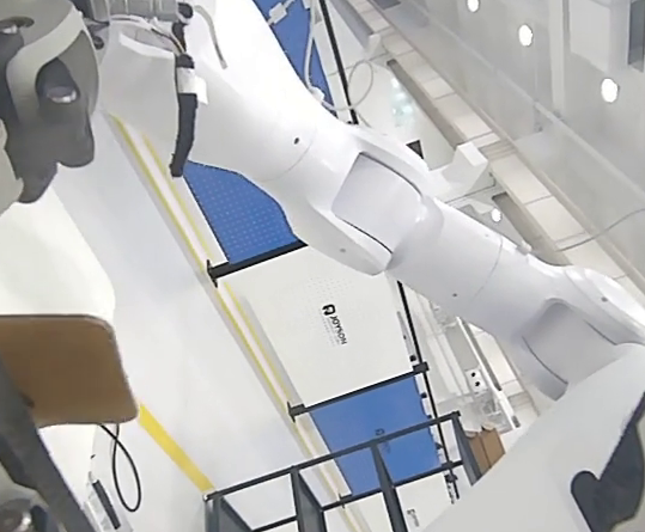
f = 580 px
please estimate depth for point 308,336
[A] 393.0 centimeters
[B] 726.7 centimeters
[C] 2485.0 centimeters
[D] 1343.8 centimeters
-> [A] 393.0 centimeters
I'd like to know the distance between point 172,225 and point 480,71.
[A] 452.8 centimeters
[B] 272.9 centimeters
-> [A] 452.8 centimeters
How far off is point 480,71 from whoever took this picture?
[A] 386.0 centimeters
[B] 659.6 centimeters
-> [B] 659.6 centimeters
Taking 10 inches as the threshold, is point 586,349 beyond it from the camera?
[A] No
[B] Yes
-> [B] Yes
